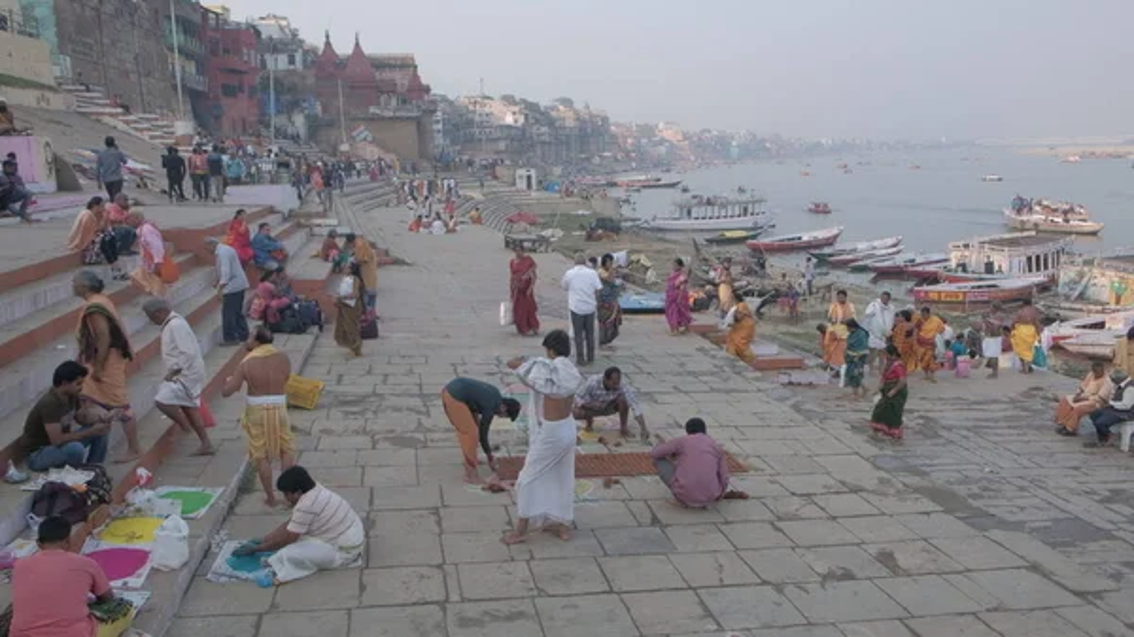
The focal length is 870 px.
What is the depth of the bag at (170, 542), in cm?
441.0
